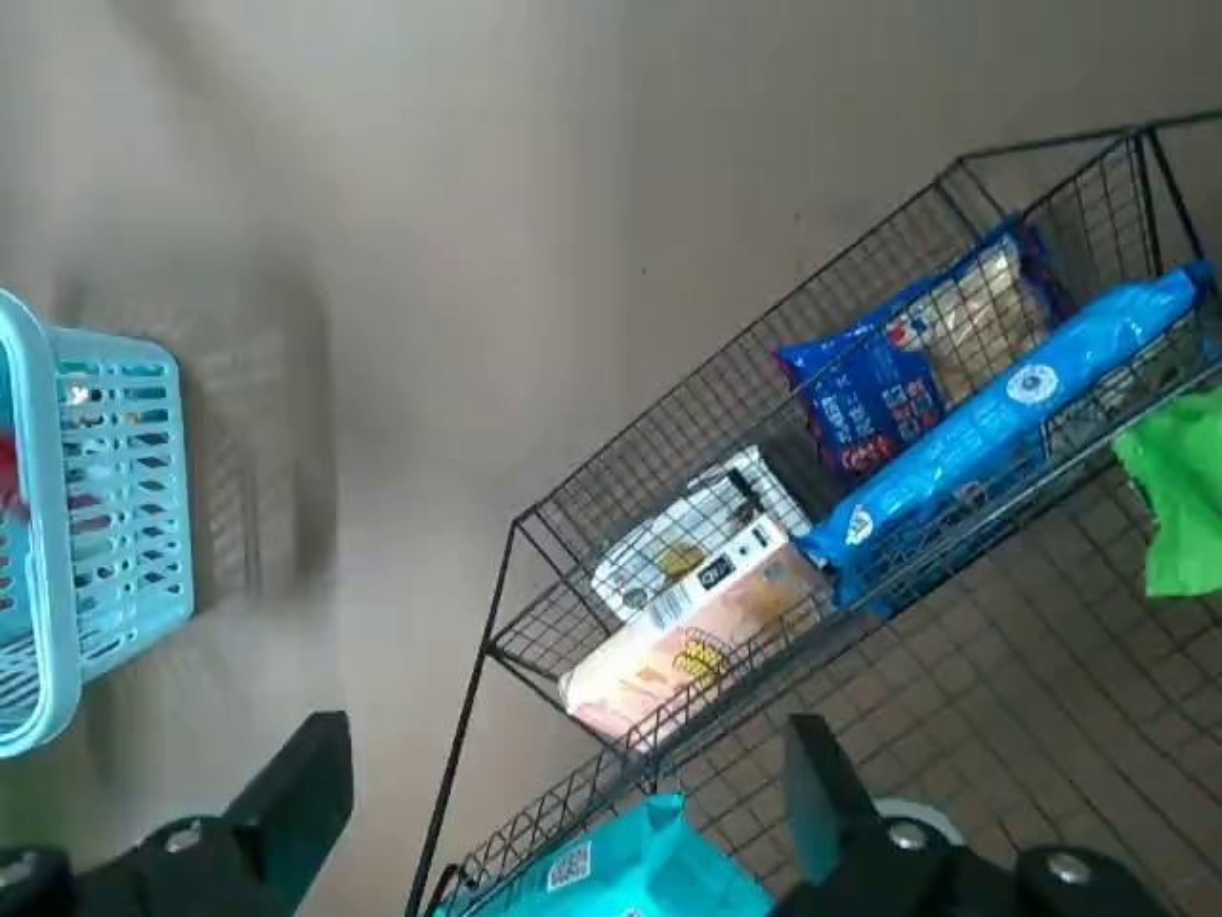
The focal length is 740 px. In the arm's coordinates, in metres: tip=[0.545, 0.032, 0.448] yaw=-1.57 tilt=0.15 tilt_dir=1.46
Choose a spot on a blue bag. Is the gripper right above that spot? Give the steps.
Blue bag: pixel (986, 447)
Spot straight below the gripper: (686, 475)
Error right in the image ≈ 0.158 m
Error up in the image ≈ 0.040 m
Image right, in the arm's axes = (cos(yaw), sin(yaw)) = (cos(-1.57), sin(-1.57)) = (0.001, -1.000)
Image up, in the arm's axes = (-sin(yaw), cos(yaw)) = (1.000, 0.001)
Move = error right · image right + error up · image up = 0.158 · (0.001, -1.000) + 0.040 · (1.000, 0.001) = (0.040, -0.158) m
Target = tip + move = (0.545, 0.032) + (0.040, -0.158) = (0.585, -0.126) m
Length of the move = √(0.040² + (-0.158)²) = 0.163 m
Lined up (within 0.02 m)? 0.163 ≥ 0.02, so no
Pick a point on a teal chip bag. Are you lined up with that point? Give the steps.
Teal chip bag: pixel (638, 864)
Spot straight below the gripper: (686, 475)
Error right in the image ≈ 0.006 m (as if seen from straight overhead; perspective puts the point's pixel left of the landing spot)
Error up in the image ≈ -0.074 m
Image right, in the arm's axes = (cos(yaw), sin(yaw)) = (cos(-1.57), sin(-1.57)) = (0.001, -1.000)
Image up, in the arm's axes = (-sin(yaw), cos(yaw)) = (1.000, 0.001)
Move = error right · image right + error up · image up = 0.006 · (0.001, -1.000) + (-0.074) · (1.000, 0.001) = (-0.074, -0.006) m
Target = tip + move = (0.545, 0.032) + (-0.074, -0.006) = (0.471, 0.026) m
Length of the move = √((-0.074)² + (-0.006)²) = 0.074 m
Lined up (within 0.02 m)? 0.074 ≥ 0.02, so no
